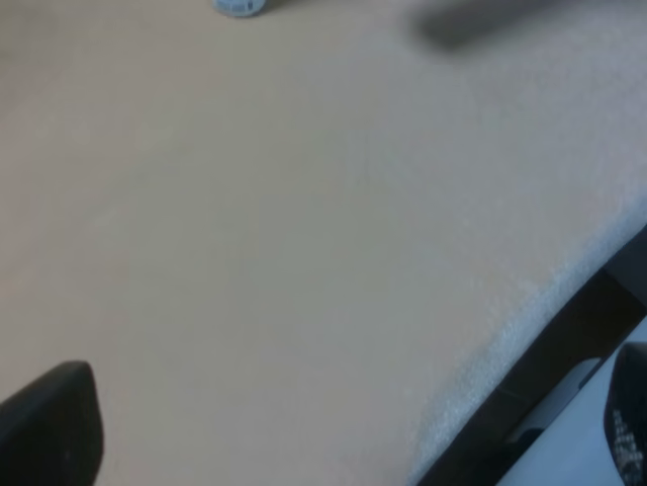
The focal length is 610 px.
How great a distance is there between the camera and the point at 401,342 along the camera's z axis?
365 millimetres

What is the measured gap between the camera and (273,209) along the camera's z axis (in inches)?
16.67

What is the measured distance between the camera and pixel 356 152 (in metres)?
0.460

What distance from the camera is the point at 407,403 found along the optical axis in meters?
0.342

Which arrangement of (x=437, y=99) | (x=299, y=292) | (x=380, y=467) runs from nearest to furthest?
(x=380, y=467), (x=299, y=292), (x=437, y=99)

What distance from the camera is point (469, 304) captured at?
38.3 centimetres

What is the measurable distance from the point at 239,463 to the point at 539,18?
461 mm

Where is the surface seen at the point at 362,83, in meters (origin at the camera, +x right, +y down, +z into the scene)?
(0.033, -0.128, 0.507)

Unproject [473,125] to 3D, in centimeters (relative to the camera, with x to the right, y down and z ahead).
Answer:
(11.8, -8.9, 48.2)

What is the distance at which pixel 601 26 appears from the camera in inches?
21.83

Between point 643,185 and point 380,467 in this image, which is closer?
point 380,467

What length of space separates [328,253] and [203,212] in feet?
0.296

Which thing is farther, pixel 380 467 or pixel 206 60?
pixel 206 60

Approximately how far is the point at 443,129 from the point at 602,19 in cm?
21.0

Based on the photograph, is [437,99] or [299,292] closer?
[299,292]

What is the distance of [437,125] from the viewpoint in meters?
0.482

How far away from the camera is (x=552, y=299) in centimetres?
38.0

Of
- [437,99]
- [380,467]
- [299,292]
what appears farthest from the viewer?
[437,99]

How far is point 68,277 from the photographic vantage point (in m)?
0.380

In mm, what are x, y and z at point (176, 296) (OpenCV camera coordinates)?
(-89, 35, 377)

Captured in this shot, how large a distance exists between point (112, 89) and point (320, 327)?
26.7cm

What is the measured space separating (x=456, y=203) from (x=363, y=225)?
0.230 ft

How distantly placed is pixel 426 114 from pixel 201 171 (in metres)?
0.182
